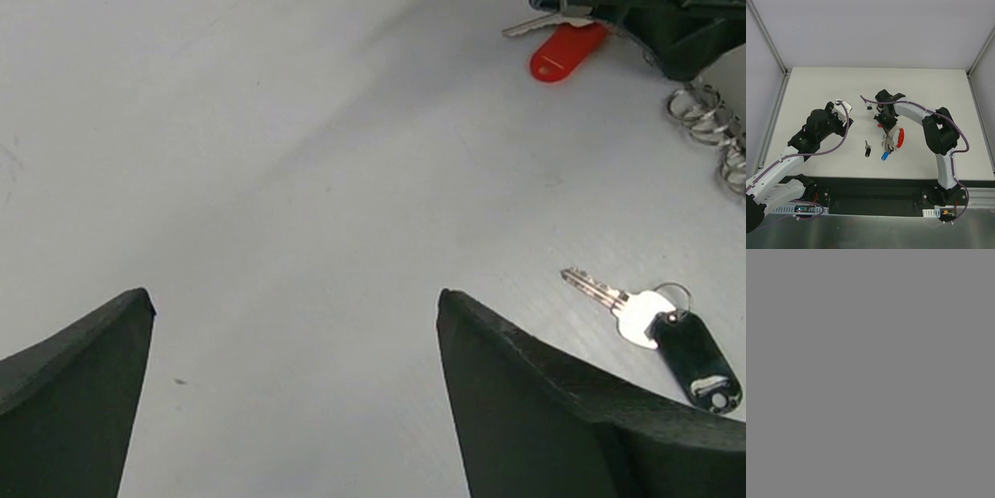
Q: Is the black key at pixel (687,352) leftward or rightward of the gripper?
A: right
Q: Report the distance the black key at pixel (687,352) lies ahead of the fingertips along the gripper's heading. (in inches) Leave out the unit.
A: 2.1
